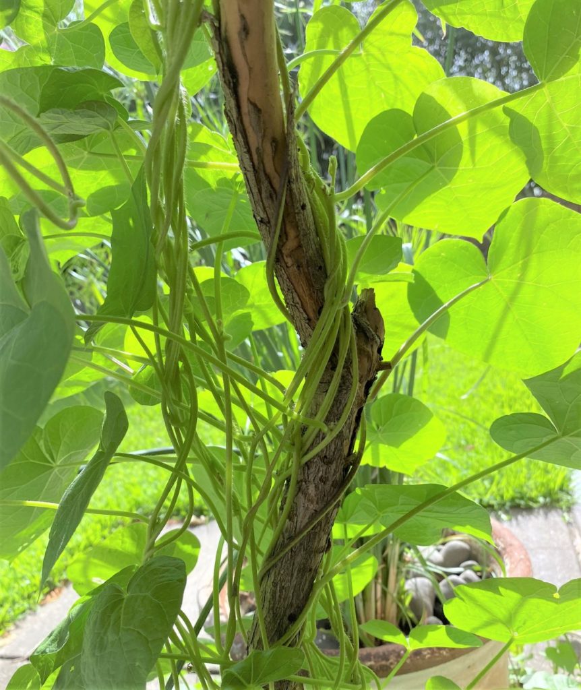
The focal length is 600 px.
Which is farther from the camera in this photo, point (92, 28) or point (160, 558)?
point (92, 28)

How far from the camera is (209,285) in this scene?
28cm

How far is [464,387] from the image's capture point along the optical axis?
4.34 feet

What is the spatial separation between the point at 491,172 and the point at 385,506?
0.51 feet

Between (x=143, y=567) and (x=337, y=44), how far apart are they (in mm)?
232

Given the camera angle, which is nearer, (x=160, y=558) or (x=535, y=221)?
(x=160, y=558)

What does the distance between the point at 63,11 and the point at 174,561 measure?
0.74ft

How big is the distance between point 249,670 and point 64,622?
0.09 meters

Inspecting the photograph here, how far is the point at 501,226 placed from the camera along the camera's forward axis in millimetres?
259

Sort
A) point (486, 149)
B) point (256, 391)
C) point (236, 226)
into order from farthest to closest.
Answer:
point (236, 226) > point (486, 149) > point (256, 391)

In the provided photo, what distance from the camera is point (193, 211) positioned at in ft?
1.00

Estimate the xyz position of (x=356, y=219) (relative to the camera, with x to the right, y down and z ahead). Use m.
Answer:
(0.07, -0.13, 0.60)

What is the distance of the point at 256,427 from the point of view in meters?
0.24

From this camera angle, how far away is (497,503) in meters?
1.05

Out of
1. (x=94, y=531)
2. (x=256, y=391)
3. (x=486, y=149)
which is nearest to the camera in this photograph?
(x=256, y=391)

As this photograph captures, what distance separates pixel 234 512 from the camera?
24 cm

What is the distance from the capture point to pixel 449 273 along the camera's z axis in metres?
0.28

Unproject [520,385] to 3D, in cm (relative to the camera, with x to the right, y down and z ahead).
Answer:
(50, 9, 130)

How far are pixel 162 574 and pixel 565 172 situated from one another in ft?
0.69

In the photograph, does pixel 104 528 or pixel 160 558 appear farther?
pixel 104 528

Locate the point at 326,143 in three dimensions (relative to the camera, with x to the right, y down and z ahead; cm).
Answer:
(8, -46, 136)

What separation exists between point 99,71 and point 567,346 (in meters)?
0.21

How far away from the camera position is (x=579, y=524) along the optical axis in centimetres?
101
